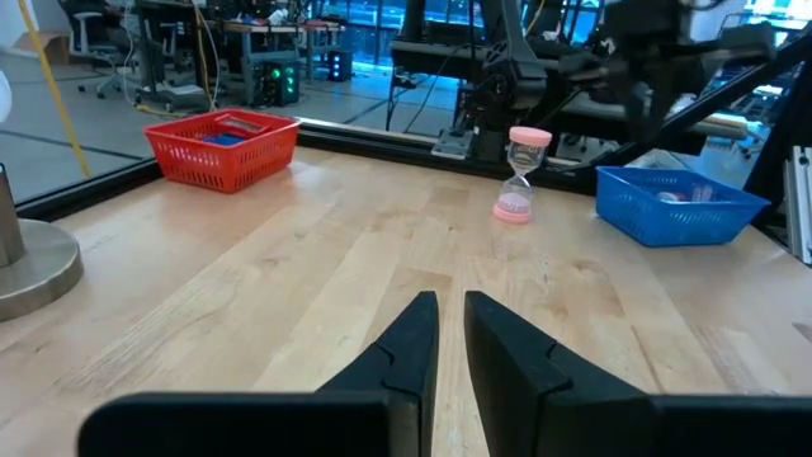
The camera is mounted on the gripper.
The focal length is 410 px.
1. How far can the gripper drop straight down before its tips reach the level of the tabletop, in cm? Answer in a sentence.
To bring its tips level with the tabletop, the hand must descend 12.3cm.
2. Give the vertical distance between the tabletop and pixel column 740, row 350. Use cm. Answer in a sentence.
Measured up from the tabletop, pixel column 740, row 350 is at 0.0cm.
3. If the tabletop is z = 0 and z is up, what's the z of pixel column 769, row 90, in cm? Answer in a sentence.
Relative to the tabletop, the height of pixel column 769, row 90 is 15.9cm.
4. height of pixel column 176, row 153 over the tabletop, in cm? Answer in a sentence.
Pixel column 176, row 153 is 3.6cm above the tabletop.
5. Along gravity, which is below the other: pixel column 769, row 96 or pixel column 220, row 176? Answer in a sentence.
The one that's lower is pixel column 220, row 176.
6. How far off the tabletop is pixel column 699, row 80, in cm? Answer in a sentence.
Relative to the tabletop, the height of pixel column 699, row 80 is 16.7cm.
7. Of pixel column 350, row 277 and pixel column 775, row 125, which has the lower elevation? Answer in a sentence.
Of pixel column 350, row 277 and pixel column 775, row 125, pixel column 350, row 277 is lower.
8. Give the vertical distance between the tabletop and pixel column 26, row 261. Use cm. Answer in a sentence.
Relative to the tabletop, the height of pixel column 26, row 261 is 2.2cm.
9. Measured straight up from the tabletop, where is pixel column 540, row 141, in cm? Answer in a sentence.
Pixel column 540, row 141 is 9.0cm above the tabletop.
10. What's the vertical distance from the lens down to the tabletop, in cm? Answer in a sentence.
The lens's height over the tabletop is 18.9cm.
